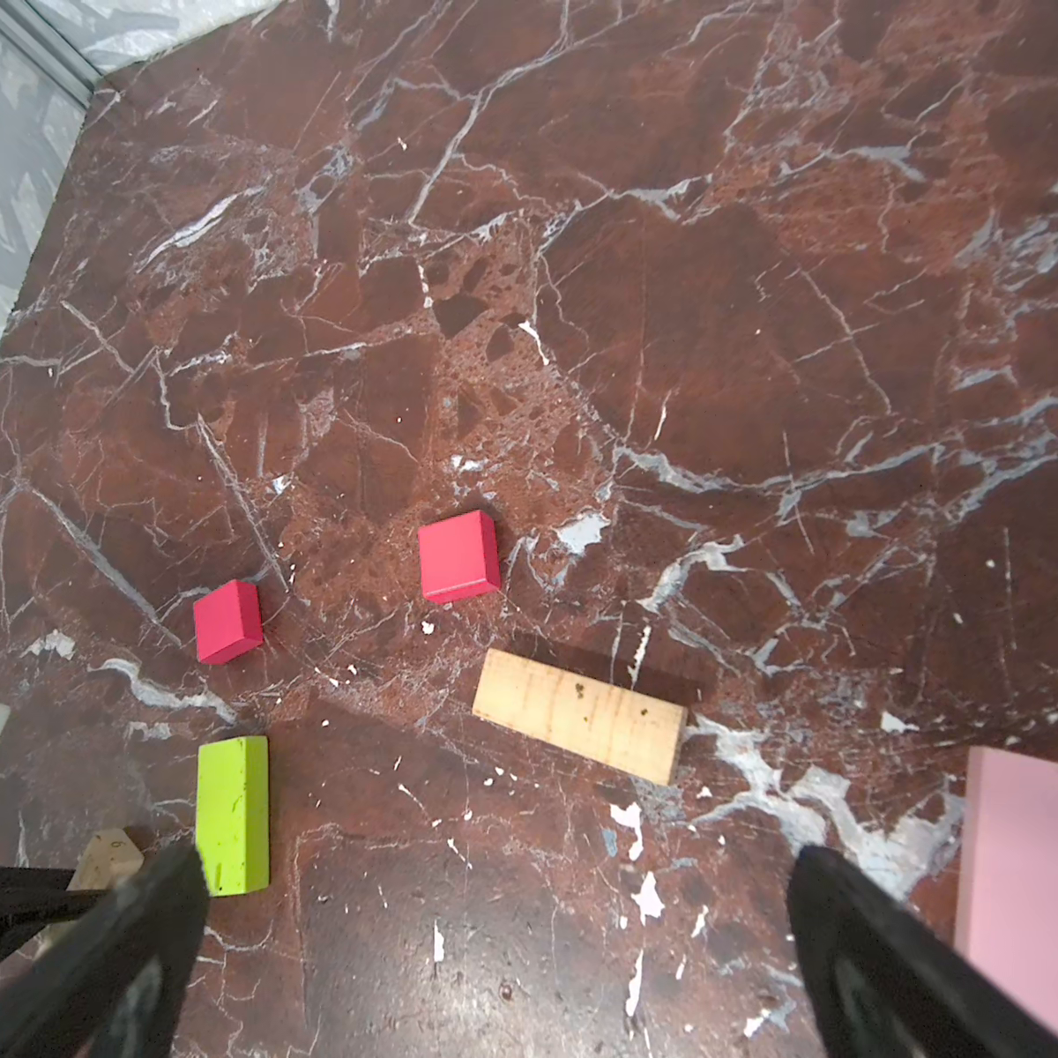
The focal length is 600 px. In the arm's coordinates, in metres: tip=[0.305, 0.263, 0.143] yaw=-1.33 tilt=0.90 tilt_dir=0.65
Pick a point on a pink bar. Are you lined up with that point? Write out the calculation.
Pink bar: pixel (1043, 889)
Spot straight below the gripper: (653, 808)
Error right in the image ≈ 0.099 m
Error up in the image ≈ -0.014 m
Image right, in the arm's axes = (cos(yaw), sin(yaw)) = (cos(-1.33), sin(-1.33)) = (0.238, -0.971)
Image up, in the arm's axes = (-sin(yaw), cos(yaw)) = (0.971, 0.238)
Move = error right * image right + error up * image up = 0.099 * (0.238, -0.971) + (-0.014) * (0.971, 0.238) = (0.010, -0.099) m
New position = tip + move = (0.305, 0.263) + (0.010, -0.099) = (0.315, 0.164) m
Length of the move = sqrt(0.010^2 + (-0.099)^2) = 0.100 m
Lined up (within 0.02 m)? 0.100 >= 0.02, so no
